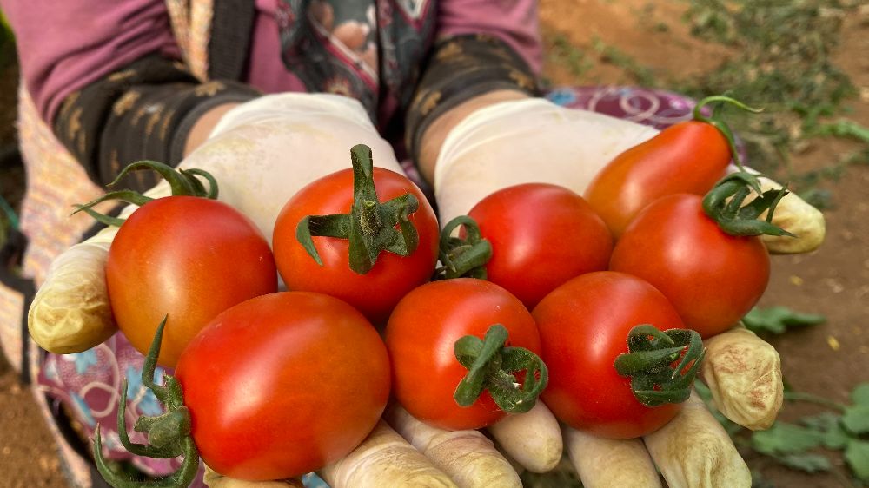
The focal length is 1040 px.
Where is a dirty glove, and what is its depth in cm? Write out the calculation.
Position in the image: (574, 167)
Endpoints: (499, 104), (746, 484)
Apparent size = sqrt((746 - 499)**2 + (484 - 104)**2) = 453 px
Real size ~ 16.8 cm
Distance = focal length * real size / apparent size = 1040 * 16.8 / 453 = 38.6 cm
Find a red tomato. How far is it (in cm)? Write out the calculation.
Position in the image: (282, 385)
Endpoints: (192, 420), (383, 346)
Apparent size = sqrt((383 - 192)**2 + (420 - 346)**2) = 205 px
Real size ~ 5.3 cm
Distance = focal length * real size / apparent size = 1040 * 5.3 / 205 = 26.9 cm
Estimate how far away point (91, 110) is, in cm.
46.6
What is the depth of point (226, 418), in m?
0.265
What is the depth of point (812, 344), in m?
0.563
